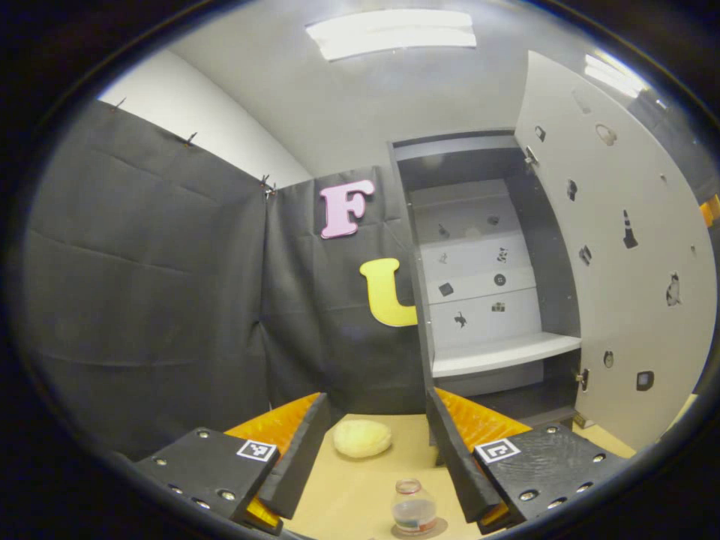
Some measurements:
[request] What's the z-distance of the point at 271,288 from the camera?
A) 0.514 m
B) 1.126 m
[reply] B
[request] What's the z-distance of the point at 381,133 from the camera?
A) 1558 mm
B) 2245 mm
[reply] B
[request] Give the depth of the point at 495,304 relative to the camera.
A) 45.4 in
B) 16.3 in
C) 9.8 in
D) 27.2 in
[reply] D
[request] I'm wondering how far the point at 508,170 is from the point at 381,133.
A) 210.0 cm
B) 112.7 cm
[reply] A
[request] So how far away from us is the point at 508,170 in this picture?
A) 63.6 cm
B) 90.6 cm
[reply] A
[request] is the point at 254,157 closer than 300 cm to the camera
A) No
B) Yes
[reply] B
